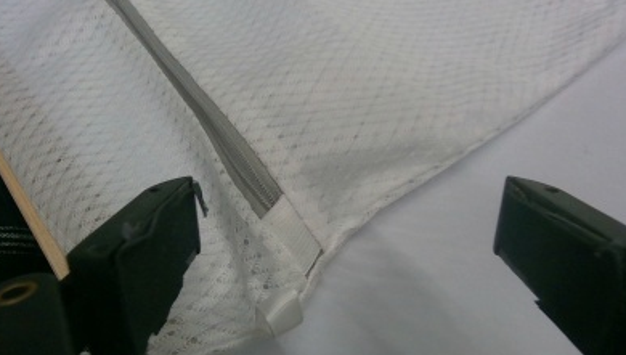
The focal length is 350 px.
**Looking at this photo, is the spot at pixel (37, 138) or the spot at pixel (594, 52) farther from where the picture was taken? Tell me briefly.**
The spot at pixel (594, 52) is farther.

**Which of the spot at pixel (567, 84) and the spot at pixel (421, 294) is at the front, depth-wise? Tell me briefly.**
The spot at pixel (421, 294), by the look of it.

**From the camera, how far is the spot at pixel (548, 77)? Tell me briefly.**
The depth is 18.1 cm.

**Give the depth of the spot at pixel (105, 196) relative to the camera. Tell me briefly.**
I'd estimate 13.7 cm.

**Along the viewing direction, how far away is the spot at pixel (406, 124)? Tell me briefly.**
About 16.0 cm.

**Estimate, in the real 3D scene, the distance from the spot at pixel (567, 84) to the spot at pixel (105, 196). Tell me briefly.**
It's about 22.7 cm.

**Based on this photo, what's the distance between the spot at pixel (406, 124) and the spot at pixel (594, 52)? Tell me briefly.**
Around 12.5 cm.

